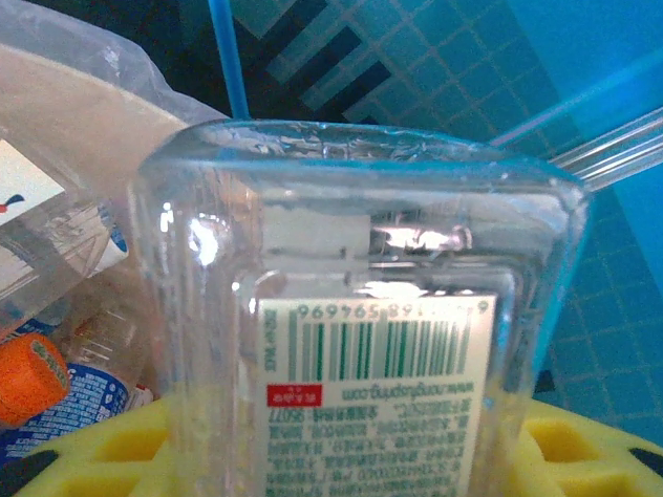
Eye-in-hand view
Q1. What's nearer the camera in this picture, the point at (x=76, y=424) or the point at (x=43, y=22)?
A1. the point at (x=43, y=22)

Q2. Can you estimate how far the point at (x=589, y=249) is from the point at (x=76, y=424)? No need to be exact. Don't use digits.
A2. forty-six centimetres

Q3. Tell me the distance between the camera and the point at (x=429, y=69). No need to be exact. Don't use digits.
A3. thirty-eight centimetres

